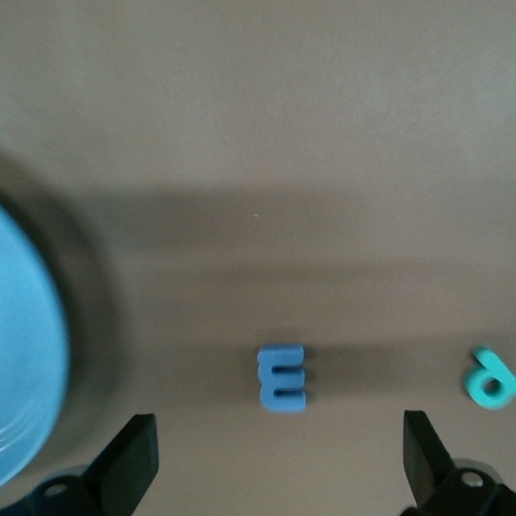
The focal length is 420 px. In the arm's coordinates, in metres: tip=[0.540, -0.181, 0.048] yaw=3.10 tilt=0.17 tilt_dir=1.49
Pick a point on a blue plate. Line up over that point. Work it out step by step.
Blue plate: pixel (15, 332)
Where the gripper would land: (289, 356)
Offset right in the picture ≈ -0.139 m
Offset up in the picture ≈ 0.017 m
Picture right, in the arm's axes = (cos(yaw), sin(yaw)) = (cos(3.10), sin(3.10)) = (-0.999, 0.042)
Picture up, in the arm's axes = (-sin(yaw), cos(yaw)) = (-0.042, -0.999)
Move = offset right × picture right + offset up × picture up = -0.139 × (-0.999, 0.042) + 0.017 × (-0.042, -0.999) = (0.138, -0.023) m
Target = tip + move = (0.540, -0.181) + (0.138, -0.023) = (0.678, -0.204) m
Length of the move = √(0.138² + (-0.023)²) = 0.140 m
Lined up already (within 0.02 m)? 0.140 ≥ 0.02, so no
